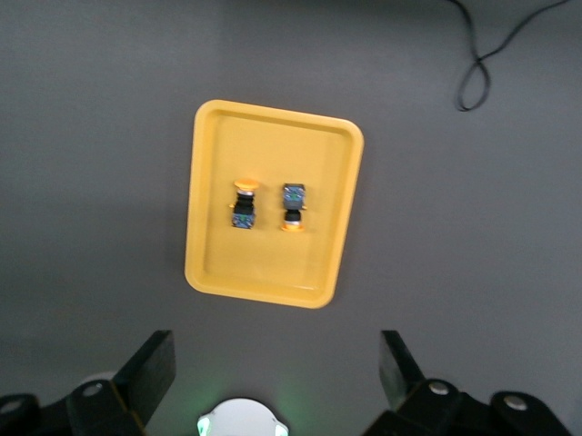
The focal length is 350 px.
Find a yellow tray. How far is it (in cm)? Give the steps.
Position in the image: (273, 145)
Opposite edges: (253, 299), (282, 110)
Size in the image = √((282 − 253)² + (299 − 110)²) = 191 px
Actual size ≈ 33.4 cm
Distance from the camera = focal length × actual size ÷ size in the image = 350 × 33.4 ÷ 191 = 61.2 cm
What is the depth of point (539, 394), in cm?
71.1
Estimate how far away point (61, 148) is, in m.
0.600
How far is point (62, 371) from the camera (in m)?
0.729
